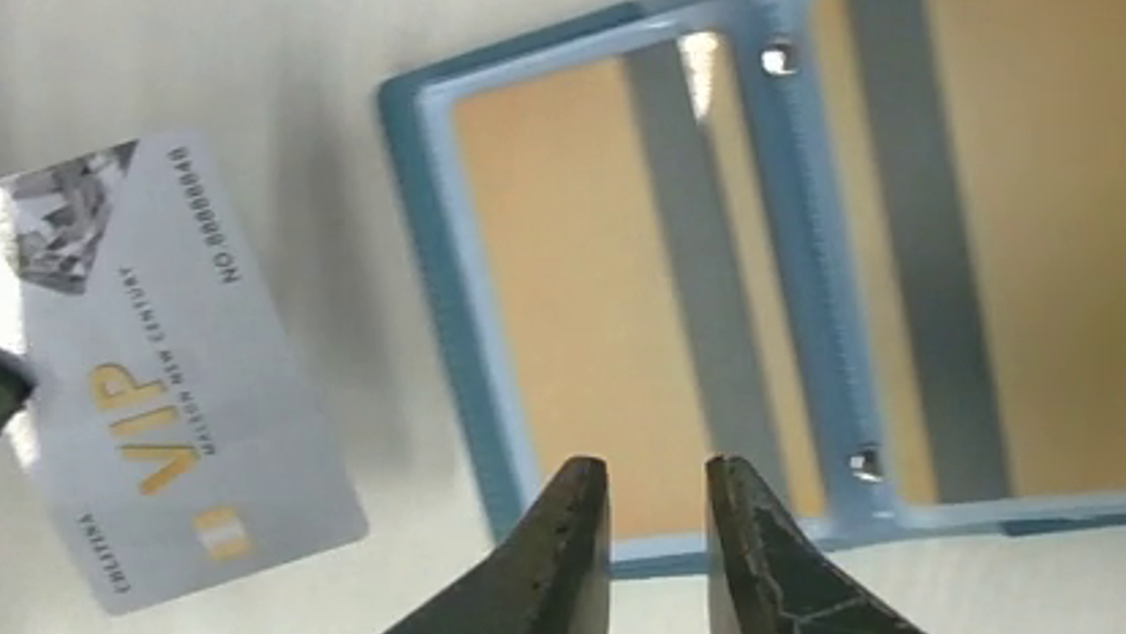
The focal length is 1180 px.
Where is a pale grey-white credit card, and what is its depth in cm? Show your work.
Location: (82, 262)
Endpoints: (40, 171), (225, 580)
Size in the image = √((225 - 40)² + (580 - 171)²) = 449 px
Physical size ≈ 8.1 cm
Depth = focal length × physical size / size in the image = 1180 × 8.1 / 449 = 21.3 cm
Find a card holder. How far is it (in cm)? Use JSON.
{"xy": [890, 219], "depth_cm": 19.0}
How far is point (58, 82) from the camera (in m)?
0.263
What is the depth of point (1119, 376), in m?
0.181
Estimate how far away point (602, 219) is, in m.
0.208
